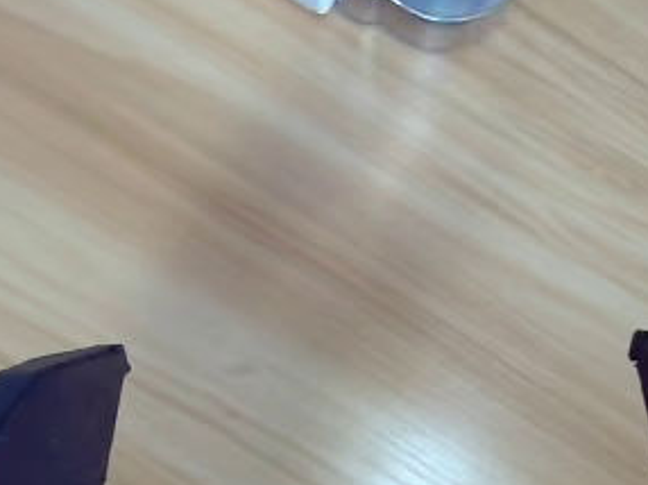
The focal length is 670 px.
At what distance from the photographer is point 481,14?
297mm

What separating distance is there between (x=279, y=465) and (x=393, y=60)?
0.19m

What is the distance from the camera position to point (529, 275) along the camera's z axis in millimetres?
302

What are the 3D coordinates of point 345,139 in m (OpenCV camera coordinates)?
(0.010, -0.045, 0.315)

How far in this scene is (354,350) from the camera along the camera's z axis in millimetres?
297

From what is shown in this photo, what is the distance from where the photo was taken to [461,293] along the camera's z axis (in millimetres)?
301

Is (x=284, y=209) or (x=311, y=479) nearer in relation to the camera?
(x=311, y=479)

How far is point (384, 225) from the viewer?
307mm

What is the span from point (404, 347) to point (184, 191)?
0.389 ft

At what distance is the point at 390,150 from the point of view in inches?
12.34

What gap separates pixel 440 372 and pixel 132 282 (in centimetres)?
14.2

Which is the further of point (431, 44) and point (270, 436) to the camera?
point (431, 44)

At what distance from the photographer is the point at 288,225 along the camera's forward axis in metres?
0.31

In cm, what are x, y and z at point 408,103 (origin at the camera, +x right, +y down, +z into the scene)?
(3.8, -6.1, 31.7)

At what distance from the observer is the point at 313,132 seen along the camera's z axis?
1.035ft

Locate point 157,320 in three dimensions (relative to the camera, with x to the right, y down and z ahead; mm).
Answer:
(-73, 35, 301)

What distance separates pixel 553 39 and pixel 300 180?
0.430ft

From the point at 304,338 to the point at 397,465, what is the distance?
0.231 ft

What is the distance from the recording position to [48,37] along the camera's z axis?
1.066ft

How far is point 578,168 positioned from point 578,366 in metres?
0.09
